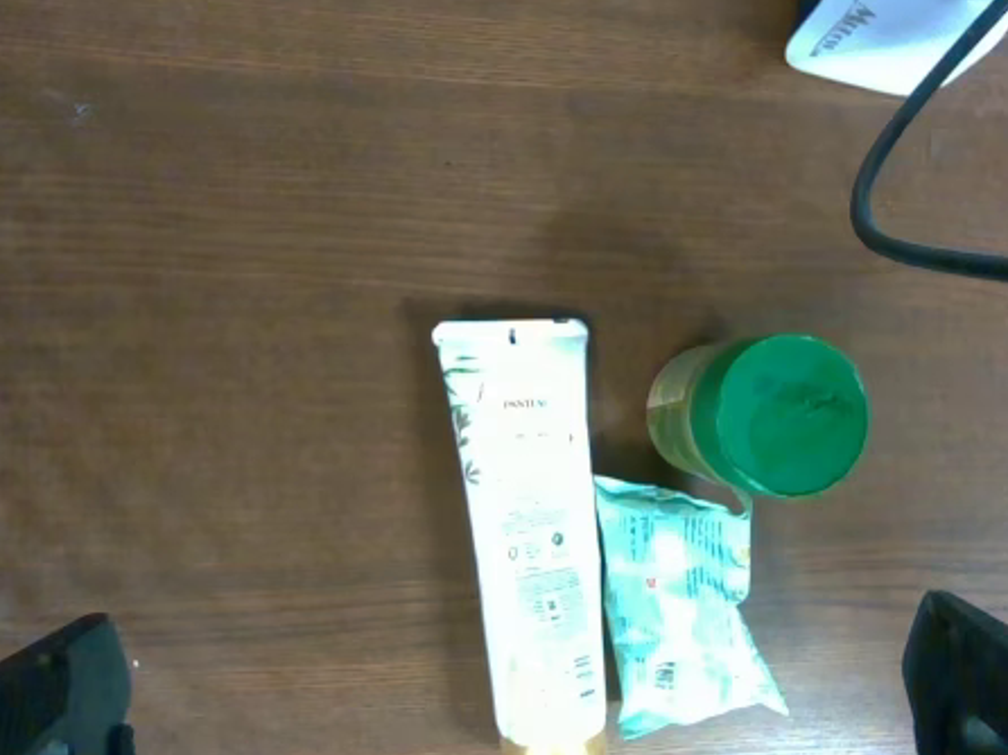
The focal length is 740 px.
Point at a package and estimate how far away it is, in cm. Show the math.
Location: (694, 674)
Edges: (669, 492), (703, 717)
Apparent span = sqrt((703 - 669)^2 + (717 - 492)^2) = 228 px
True span: about 10.8 cm
Depth = focal length * true span / apparent span = 740 * 10.8 / 228 = 35.1 cm
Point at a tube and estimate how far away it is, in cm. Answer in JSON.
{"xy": [514, 360], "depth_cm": 34.0}
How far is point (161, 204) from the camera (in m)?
0.340
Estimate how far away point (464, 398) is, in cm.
32.8
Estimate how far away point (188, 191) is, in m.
0.342
